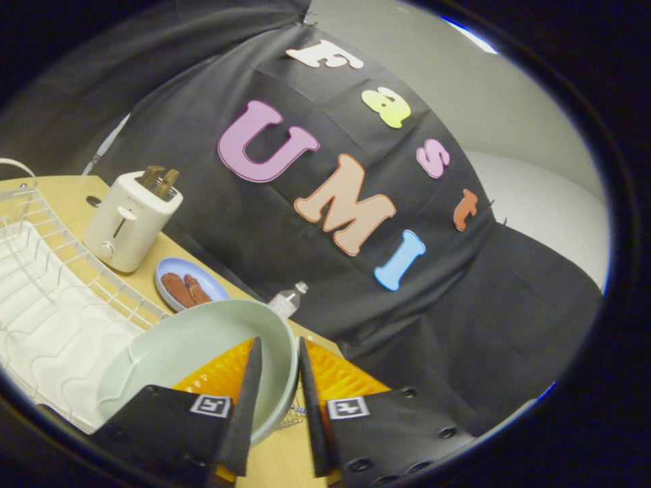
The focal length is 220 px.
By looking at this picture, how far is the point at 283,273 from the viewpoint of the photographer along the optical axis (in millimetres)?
798

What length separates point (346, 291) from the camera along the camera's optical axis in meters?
0.894

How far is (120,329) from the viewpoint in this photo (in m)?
0.181

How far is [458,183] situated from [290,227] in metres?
0.929

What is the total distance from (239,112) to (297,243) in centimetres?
60.9

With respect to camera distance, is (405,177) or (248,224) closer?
(248,224)

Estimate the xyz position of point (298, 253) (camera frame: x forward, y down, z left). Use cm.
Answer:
(80.0, 3.8, 9.6)

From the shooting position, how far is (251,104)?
0.632 meters

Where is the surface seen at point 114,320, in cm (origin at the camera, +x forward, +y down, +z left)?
(18.2, 12.2, 28.7)

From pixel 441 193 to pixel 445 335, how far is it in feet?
2.674

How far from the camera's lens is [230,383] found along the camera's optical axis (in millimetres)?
71

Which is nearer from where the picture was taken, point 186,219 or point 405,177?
point 186,219

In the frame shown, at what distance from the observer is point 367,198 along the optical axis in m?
0.844

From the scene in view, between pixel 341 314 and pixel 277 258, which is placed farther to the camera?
pixel 341 314

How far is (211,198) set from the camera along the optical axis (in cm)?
66.5

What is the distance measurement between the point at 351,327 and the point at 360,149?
86.1cm

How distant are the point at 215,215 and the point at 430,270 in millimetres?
997

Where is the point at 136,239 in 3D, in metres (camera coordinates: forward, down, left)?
(0.278, -0.013, 0.317)

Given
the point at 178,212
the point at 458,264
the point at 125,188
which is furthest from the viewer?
the point at 458,264

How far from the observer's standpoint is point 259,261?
762 millimetres

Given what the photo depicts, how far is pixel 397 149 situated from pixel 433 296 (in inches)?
32.90

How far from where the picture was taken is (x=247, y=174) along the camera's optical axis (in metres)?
0.688

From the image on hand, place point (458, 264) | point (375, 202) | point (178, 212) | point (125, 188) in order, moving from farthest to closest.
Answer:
1. point (458, 264)
2. point (375, 202)
3. point (178, 212)
4. point (125, 188)
